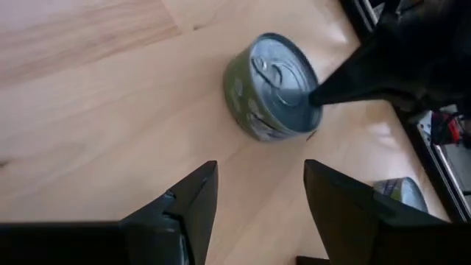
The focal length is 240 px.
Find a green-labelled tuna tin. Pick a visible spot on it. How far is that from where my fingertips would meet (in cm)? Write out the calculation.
Where the fingertips would meet: pixel (258, 172), depth ≈ 10.9 cm
Green-labelled tuna tin: pixel (270, 78), depth ≈ 18.0 cm
Forward = object depth - fingertip depth = 18.0 - 10.9 = 7.1 cm
Right of the fingertips ≈ 1.6 cm
Down from the fingertips ≈ -5.8 cm
Straight-line distance = sqrt(forward^2 + right^2 + down^2) = sqrt(7.1^2 + 1.6^2 + (-5.8)^2) = 9.3 cm
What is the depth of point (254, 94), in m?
0.167
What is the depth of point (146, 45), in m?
0.150
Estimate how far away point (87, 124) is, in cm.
11.9
